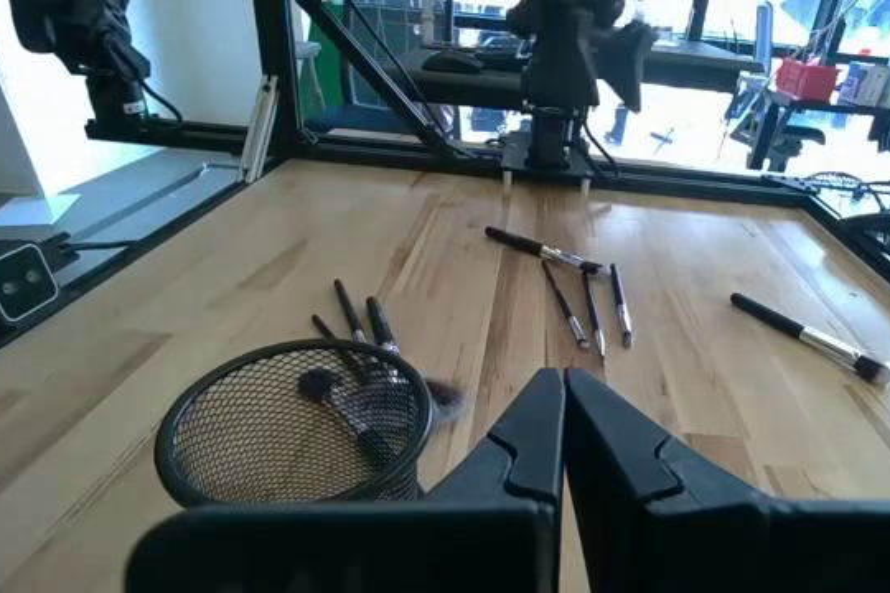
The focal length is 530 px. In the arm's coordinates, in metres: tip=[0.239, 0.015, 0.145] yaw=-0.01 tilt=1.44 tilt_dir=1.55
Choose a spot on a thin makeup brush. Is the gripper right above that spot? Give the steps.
Thin makeup brush: pixel (877, 371)
Spot straight below the gripper: below the image
Offset right in the image ≈ 0.270 m
Offset up in the image ≈ 0.233 m
Image right, in the arm's axes = (cos(yaw), sin(yaw)) = (cos(-0.01), sin(-0.01)) = (1.000, -0.010)
Image up, in the arm's axes = (-sin(yaw), cos(yaw)) = (0.010, 1.000)
Move = offset right × image right + offset up × image up = 0.270 × (1.000, -0.010) + 0.233 × (0.010, 1.000) = (0.272, 0.230) m
Target = tip + move = (0.239, 0.015) + (0.272, 0.230) = (0.511, 0.245) m
Length of the move = √(0.272² + 0.230²) = 0.356 m
Lined up (within 0.02 m)? 0.356 ≥ 0.02, so no
